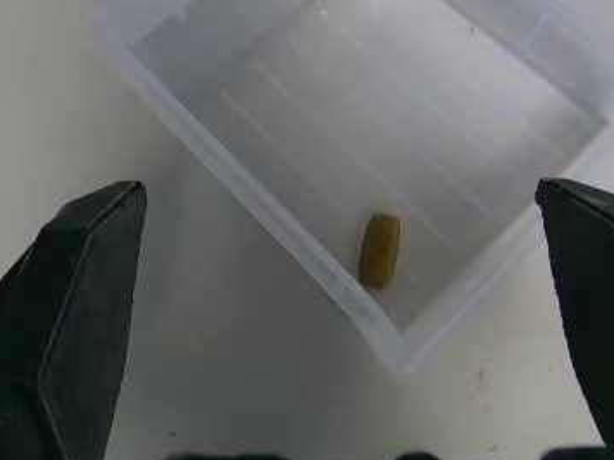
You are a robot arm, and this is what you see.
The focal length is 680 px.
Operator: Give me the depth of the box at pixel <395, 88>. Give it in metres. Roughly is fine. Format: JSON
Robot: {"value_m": 0.19}
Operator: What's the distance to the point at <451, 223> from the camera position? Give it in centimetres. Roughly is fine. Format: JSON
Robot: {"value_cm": 18}
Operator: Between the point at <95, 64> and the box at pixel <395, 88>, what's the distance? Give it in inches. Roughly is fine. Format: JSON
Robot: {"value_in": 4}
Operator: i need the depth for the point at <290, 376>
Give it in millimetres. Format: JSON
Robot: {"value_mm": 169}
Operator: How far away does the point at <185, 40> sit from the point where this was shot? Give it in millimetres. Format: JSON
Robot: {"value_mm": 192}
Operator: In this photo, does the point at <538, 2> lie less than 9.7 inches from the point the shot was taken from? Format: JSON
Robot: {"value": true}
